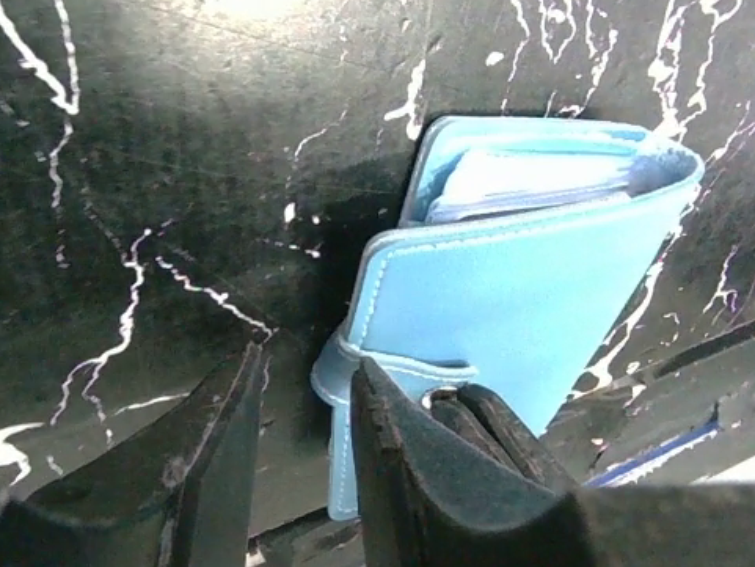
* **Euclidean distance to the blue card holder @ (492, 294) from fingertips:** 44 mm
